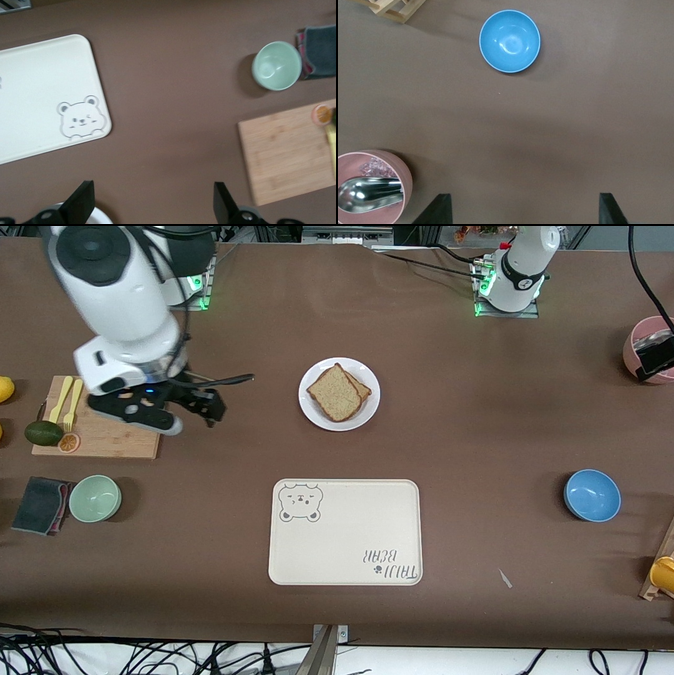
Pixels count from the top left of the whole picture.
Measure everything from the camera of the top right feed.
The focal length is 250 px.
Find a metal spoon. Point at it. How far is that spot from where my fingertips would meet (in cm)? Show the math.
Where the fingertips would meet: at (526, 198), depth ≈ 16.4 cm
Metal spoon: at (370, 192), depth ≈ 59.6 cm
Ahead = object depth - fingertip depth = 59.6 - 16.4 = 43.2 cm
Right of the fingertips ≈ -40.4 cm
Down from the fingertips ≈ 15.1 cm
Distance = sqrt(ahead^2 + right^2 + down^2) = sqrt(43.2^2 + (-40.4)^2 + 15.1^2) = 61.0 cm
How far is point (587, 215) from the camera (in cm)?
64.9
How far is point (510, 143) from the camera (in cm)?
62.9
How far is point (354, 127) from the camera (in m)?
0.640
